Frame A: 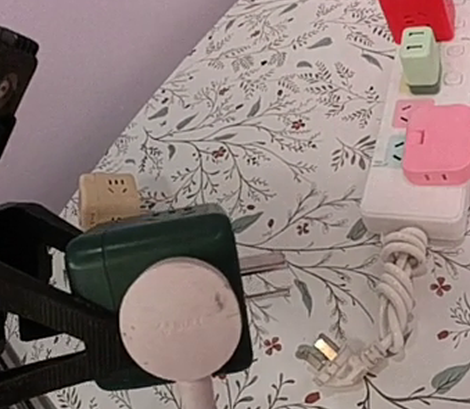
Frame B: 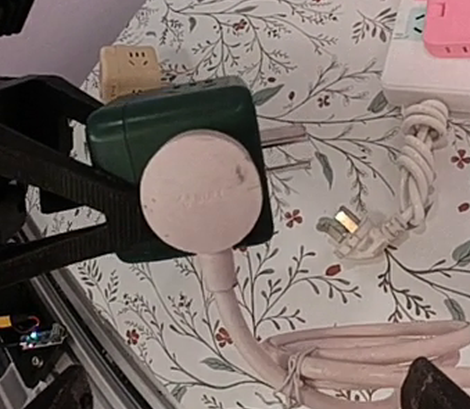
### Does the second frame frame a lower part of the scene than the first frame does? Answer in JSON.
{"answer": "yes"}

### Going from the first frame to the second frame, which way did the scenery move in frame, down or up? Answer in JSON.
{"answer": "up"}

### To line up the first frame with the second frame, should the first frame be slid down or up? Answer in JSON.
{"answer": "up"}

